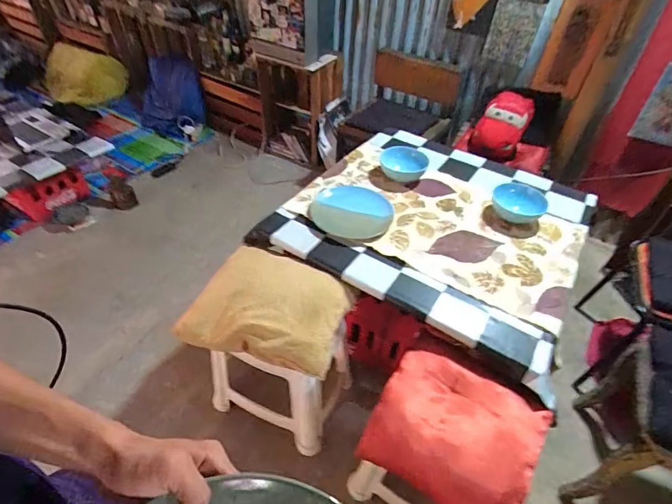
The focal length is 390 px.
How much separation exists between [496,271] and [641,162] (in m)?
1.125

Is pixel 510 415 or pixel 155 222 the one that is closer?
pixel 510 415

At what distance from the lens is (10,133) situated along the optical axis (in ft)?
5.668

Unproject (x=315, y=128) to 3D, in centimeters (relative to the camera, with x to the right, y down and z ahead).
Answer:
(-11.2, -67.6, 215.9)

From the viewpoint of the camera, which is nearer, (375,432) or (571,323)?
(375,432)

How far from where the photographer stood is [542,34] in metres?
1.730

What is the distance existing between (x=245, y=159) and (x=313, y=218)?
4.173 feet

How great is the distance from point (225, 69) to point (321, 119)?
1.920ft

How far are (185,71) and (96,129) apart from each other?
2.120 ft

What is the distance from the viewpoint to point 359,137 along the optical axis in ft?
6.283

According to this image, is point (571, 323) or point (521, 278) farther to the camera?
point (571, 323)

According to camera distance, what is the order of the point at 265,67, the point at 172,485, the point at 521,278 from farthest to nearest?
1. the point at 265,67
2. the point at 521,278
3. the point at 172,485

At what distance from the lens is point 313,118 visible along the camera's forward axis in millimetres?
2125

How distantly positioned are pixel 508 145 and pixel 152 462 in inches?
65.98

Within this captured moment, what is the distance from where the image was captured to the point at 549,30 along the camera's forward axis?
68.64 inches

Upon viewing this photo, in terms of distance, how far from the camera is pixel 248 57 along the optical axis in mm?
1977

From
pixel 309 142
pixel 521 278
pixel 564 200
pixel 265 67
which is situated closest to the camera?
pixel 521 278

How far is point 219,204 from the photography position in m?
1.908

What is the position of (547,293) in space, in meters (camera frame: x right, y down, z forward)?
(0.550, 0.108, 1.015)

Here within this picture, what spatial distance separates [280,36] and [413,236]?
1.169 meters

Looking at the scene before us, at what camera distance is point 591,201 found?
135.5 centimetres

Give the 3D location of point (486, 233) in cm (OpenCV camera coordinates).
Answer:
(45.8, -5.7, 119.6)

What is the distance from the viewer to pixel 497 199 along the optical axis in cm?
128.0
